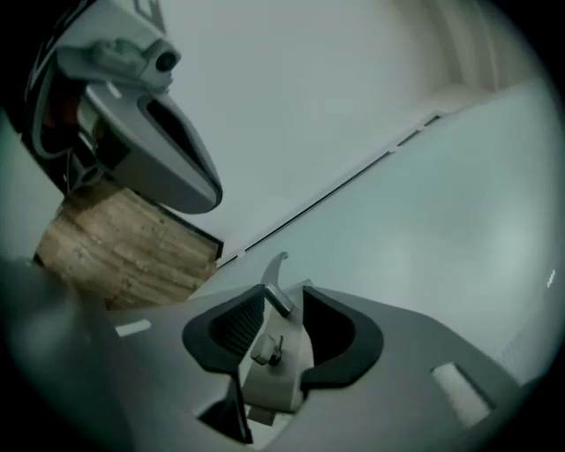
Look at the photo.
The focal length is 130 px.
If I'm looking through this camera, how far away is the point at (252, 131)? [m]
0.653
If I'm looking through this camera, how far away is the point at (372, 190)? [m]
0.620
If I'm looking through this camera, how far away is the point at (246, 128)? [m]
0.636
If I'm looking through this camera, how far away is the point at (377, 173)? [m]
0.659
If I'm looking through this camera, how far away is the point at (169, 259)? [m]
0.783
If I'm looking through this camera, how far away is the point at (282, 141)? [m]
0.704
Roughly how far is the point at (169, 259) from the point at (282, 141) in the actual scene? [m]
1.117
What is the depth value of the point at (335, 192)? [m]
0.794
